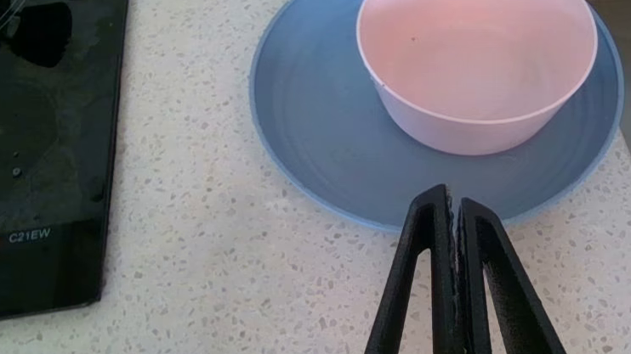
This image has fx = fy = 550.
I want to know how far the point at (588, 25) is from the point at (157, 130). (Unit: cm) Tell me briefly.
About 24.3 cm, straight-line.
which is nearer, the point at (231, 33) or the point at (344, 157)
Answer in a sentence.
The nearer one is the point at (344, 157).
Give me the range from the camera to the point at (588, 25). (Unit: cm) Tell me briefly.
Estimated at 26.9 cm.
